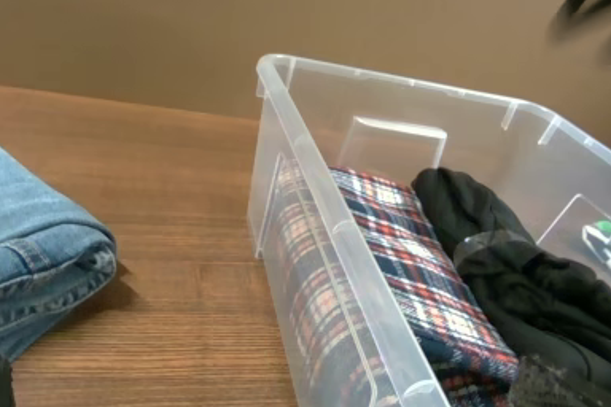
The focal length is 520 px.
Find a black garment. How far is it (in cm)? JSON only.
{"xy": [559, 317], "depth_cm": 30.9}
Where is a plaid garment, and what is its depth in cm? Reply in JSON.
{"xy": [474, 363], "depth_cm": 28.2}
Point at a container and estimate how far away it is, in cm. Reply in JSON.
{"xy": [382, 124], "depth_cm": 44.4}
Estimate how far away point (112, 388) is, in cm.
28.1
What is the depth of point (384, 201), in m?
0.41
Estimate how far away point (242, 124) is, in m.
0.61
